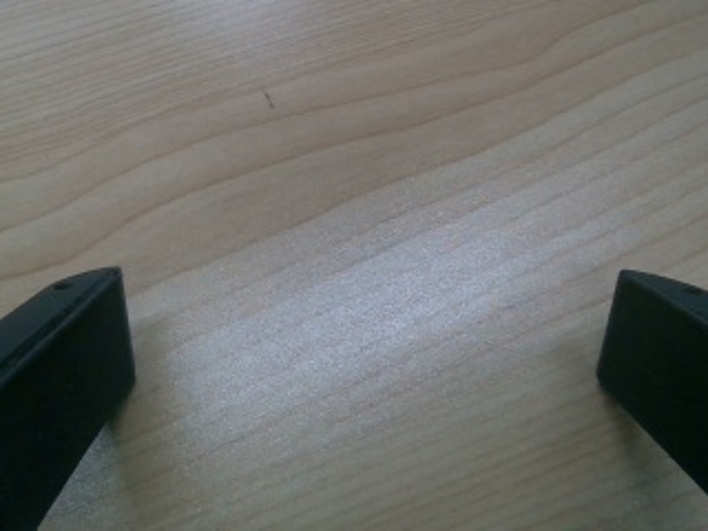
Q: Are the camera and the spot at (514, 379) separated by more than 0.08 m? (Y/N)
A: Y
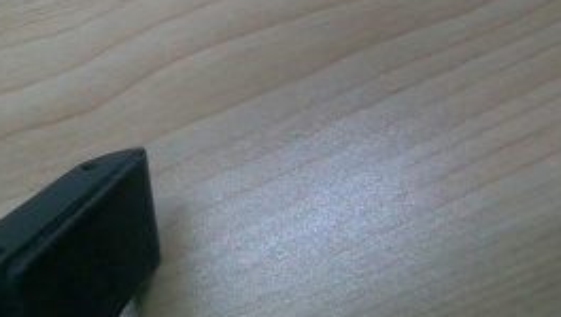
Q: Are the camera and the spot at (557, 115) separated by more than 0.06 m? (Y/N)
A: Y
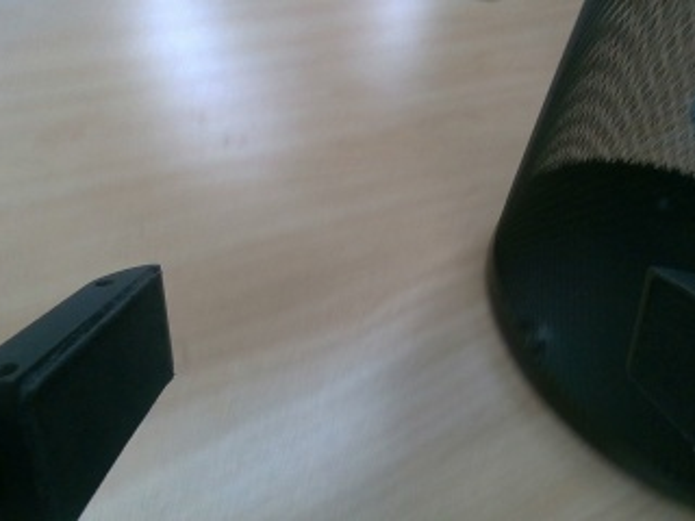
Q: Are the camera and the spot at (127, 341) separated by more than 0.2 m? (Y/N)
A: N
